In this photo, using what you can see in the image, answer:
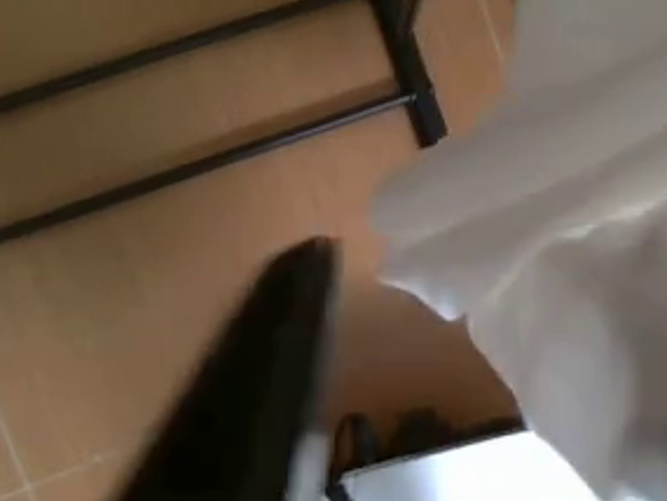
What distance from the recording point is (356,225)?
113.1 cm

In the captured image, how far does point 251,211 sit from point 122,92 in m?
0.247

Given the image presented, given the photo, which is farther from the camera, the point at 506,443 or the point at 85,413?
the point at 85,413

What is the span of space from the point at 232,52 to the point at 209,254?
293mm

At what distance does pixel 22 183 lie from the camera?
45.13 inches

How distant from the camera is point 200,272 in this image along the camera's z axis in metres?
1.138

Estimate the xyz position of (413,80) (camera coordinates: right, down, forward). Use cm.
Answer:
(11.8, -24.6, 112.2)

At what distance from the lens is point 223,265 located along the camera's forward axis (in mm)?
1138

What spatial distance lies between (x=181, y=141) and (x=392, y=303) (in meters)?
0.382

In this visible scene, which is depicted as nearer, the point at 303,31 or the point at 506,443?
the point at 506,443

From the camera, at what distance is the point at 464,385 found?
1118 mm

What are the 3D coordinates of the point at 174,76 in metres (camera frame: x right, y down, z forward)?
(-0.223, -0.248, 1.148)

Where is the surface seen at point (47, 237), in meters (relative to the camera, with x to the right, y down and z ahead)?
(-0.400, -0.016, 1.145)

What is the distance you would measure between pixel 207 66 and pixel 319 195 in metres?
0.244

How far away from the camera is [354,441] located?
0.858m

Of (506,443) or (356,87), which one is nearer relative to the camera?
(506,443)

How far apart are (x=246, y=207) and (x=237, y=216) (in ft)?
0.063

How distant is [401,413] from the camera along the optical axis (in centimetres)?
111.0

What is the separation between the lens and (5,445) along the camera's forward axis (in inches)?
43.97

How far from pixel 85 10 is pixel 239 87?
23.8 centimetres

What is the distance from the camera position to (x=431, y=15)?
3.766 ft
